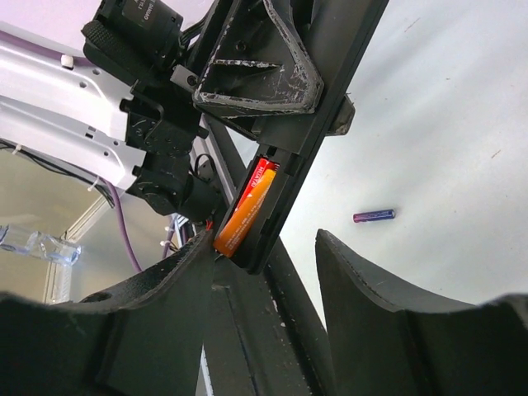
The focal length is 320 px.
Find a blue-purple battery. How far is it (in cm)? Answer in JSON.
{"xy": [373, 215], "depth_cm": 34.4}
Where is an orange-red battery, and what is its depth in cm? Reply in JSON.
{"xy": [247, 212], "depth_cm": 14.7}
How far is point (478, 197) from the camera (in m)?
0.29
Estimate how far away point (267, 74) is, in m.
0.16
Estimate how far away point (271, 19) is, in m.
0.16
